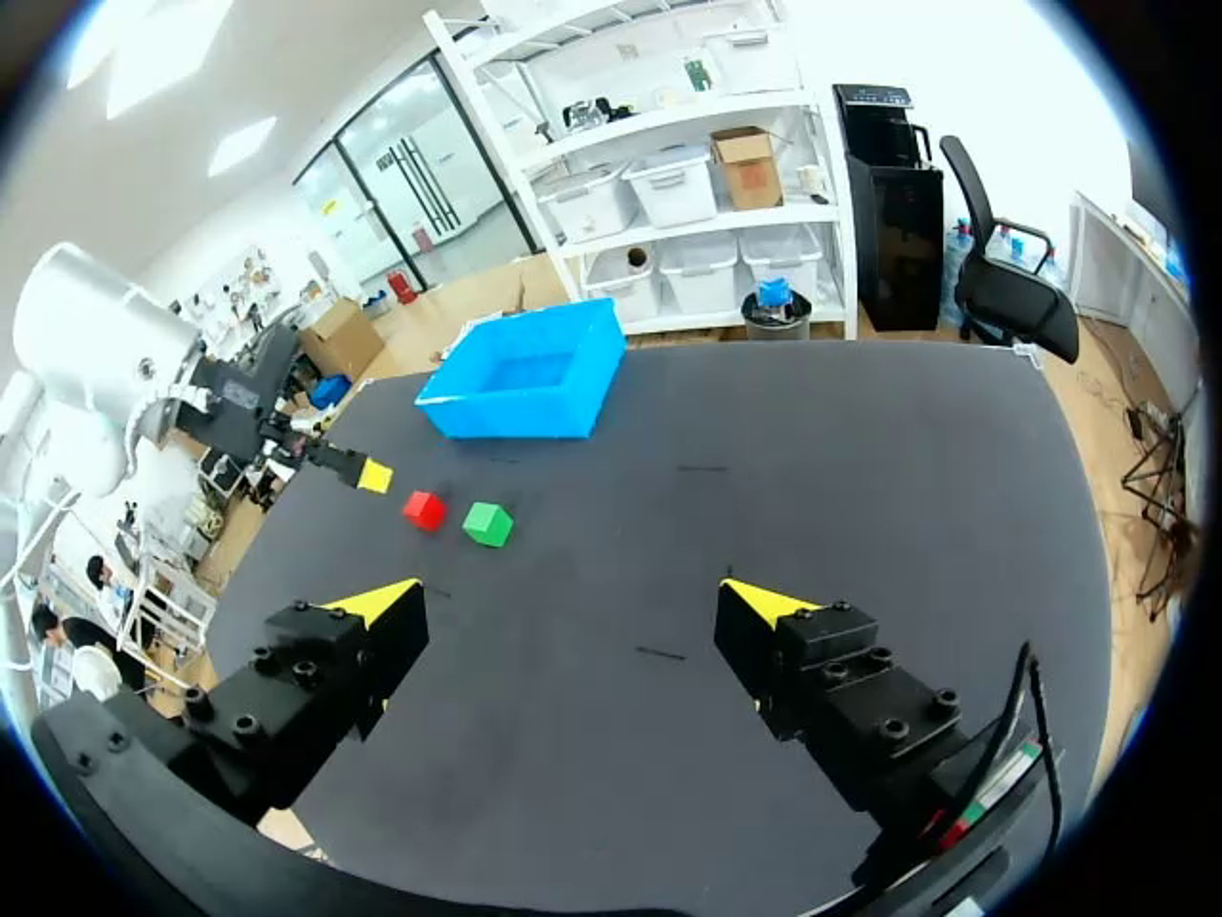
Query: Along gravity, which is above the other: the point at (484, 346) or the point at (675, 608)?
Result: The point at (484, 346).
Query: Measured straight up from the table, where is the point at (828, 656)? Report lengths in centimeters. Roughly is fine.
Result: 19 centimetres.
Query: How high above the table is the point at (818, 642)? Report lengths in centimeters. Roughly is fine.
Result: 19 centimetres.
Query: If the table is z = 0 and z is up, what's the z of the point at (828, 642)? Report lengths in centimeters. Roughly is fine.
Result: 19 centimetres.
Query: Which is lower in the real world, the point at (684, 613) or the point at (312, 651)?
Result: The point at (684, 613).
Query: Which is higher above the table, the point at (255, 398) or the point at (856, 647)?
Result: The point at (255, 398).
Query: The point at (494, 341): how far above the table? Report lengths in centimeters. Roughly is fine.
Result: 4 centimetres.
